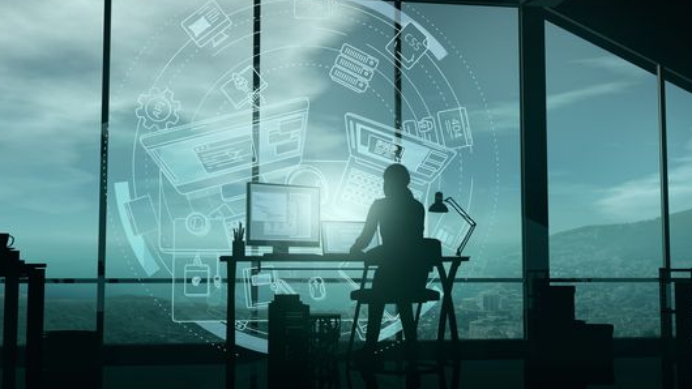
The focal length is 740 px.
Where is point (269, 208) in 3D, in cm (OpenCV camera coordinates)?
(-50, 9, 481)

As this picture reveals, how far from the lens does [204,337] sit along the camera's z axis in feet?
20.1

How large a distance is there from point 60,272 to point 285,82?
2318 mm

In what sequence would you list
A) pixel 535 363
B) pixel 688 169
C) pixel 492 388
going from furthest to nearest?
pixel 688 169 > pixel 535 363 > pixel 492 388

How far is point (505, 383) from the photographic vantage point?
501 cm

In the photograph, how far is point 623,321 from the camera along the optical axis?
640 cm

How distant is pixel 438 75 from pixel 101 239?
3.15 meters

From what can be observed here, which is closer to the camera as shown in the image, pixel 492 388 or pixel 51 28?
pixel 492 388

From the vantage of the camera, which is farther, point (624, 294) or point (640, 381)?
point (624, 294)

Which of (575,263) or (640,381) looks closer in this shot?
(640,381)

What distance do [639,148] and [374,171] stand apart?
2535 millimetres

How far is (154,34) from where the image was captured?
6116 mm

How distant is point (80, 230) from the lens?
19.6ft

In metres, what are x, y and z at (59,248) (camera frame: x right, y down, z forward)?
(-2.23, 0.42, 5.77)

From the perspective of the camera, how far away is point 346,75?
6231 mm

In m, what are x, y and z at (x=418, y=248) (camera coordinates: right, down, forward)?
(0.42, 0.31, 4.25)

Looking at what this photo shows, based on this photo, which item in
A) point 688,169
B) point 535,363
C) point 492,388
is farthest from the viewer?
point 688,169

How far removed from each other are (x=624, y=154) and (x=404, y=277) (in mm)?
3426

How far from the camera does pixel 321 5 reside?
6.46 metres

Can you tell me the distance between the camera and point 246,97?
6124 mm

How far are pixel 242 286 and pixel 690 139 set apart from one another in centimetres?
435

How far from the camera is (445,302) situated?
471 centimetres

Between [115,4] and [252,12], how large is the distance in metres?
1.15
